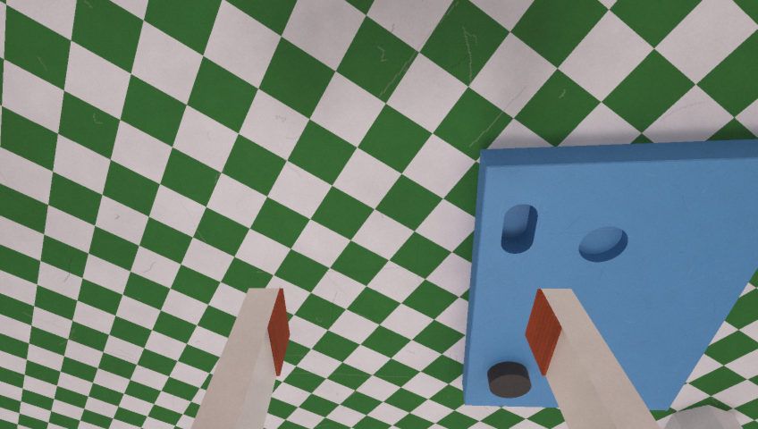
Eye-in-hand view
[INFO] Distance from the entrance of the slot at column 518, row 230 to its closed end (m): 0.012
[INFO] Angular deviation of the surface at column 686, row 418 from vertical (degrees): 0
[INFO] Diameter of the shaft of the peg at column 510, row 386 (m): 0.024
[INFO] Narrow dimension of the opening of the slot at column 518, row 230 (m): 0.014
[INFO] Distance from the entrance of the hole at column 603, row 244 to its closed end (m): 0.006
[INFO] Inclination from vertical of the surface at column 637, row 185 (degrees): 90
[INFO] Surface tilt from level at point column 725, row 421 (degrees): 90
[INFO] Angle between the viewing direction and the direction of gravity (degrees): 35
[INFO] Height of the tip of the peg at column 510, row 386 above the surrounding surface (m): 0.009
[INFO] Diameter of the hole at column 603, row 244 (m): 0.021
